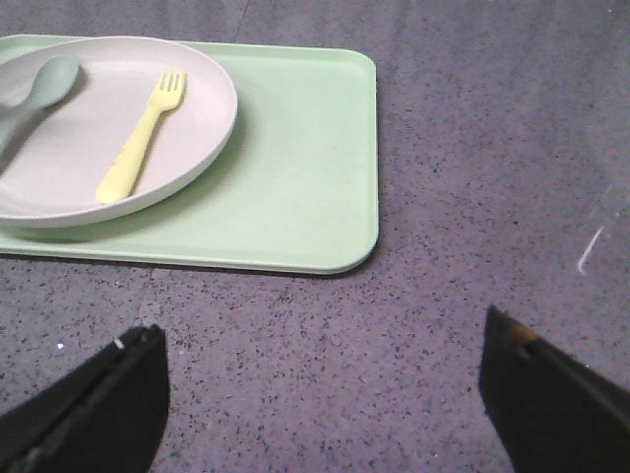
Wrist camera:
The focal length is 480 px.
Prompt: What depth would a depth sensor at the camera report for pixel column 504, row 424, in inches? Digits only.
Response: 4.1

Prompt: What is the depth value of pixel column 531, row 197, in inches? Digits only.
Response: 13.7

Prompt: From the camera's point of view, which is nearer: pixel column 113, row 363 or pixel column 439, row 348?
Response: pixel column 113, row 363

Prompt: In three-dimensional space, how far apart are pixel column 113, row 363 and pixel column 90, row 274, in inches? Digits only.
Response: 9.0

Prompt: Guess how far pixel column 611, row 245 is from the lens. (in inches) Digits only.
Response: 12.5

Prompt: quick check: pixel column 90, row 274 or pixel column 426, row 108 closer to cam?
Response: pixel column 90, row 274

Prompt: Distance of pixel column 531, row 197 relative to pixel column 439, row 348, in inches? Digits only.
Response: 5.8

